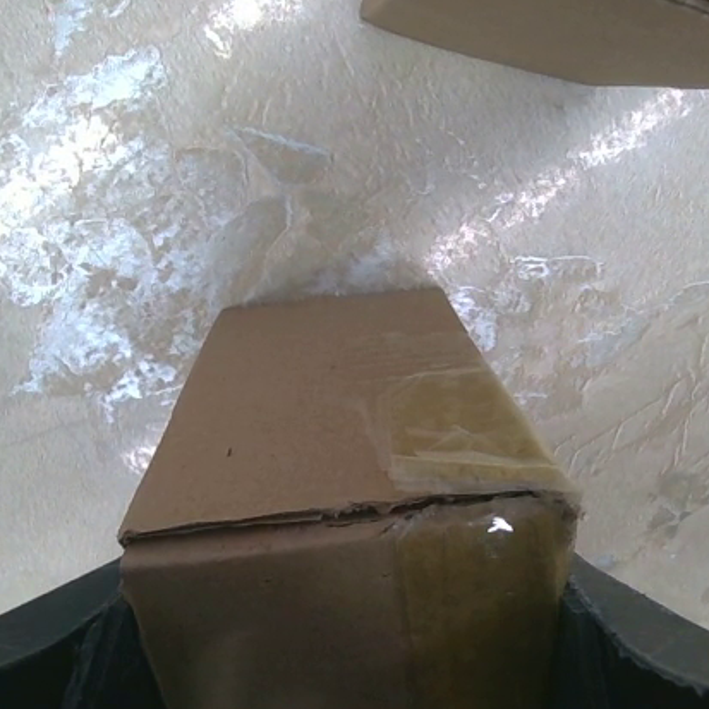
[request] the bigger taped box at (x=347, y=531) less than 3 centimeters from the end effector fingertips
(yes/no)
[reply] no
